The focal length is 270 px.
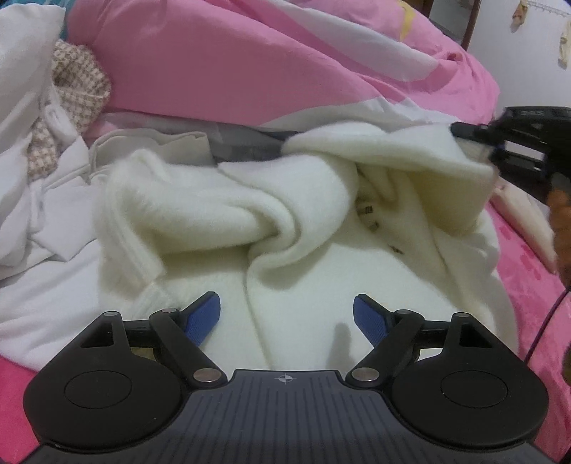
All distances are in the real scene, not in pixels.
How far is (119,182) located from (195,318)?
76 mm

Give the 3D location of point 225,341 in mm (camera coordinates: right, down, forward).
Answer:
(-36, 59, 143)

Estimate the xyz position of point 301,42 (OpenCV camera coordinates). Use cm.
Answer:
(1.5, -21.0, 23.1)

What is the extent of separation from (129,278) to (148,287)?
11mm

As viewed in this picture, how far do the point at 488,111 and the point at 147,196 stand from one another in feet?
2.652

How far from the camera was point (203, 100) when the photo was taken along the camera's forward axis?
9.26 inches

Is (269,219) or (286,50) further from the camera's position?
(286,50)

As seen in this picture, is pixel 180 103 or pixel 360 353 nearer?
pixel 360 353

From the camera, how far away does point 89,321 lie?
12.4cm

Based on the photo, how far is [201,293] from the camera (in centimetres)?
15.3

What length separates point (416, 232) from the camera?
25.7cm

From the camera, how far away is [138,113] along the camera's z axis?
24.0cm

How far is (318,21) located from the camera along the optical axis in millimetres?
219

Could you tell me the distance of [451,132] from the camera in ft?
0.649

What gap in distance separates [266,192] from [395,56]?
286 mm

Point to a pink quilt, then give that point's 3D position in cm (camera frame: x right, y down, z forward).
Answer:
[250,61], at (-3.4, -16.3, 20.6)

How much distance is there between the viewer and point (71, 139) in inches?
7.91

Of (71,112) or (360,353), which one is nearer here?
(360,353)
